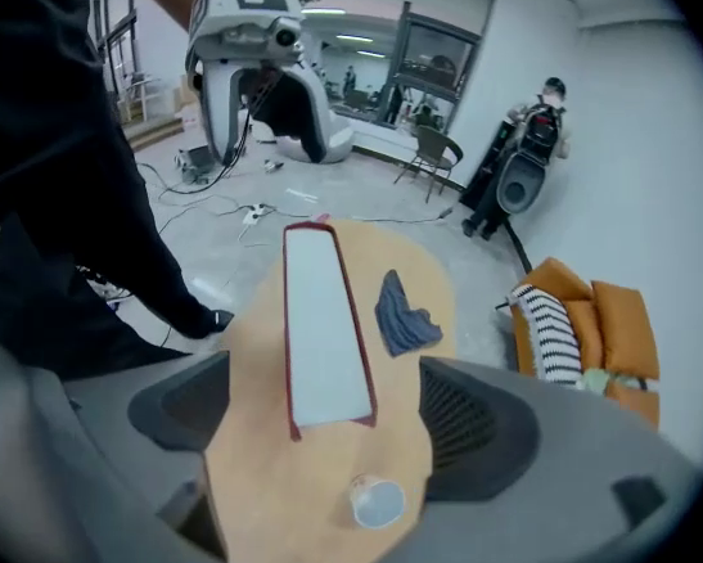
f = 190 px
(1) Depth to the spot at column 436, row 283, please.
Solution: 58.0 cm
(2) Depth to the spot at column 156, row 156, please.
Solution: 135.6 cm
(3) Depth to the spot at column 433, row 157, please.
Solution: 161.4 cm
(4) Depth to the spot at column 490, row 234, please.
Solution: 173.4 cm
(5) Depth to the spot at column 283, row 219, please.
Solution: 121.6 cm
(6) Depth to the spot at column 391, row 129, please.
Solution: 203.4 cm
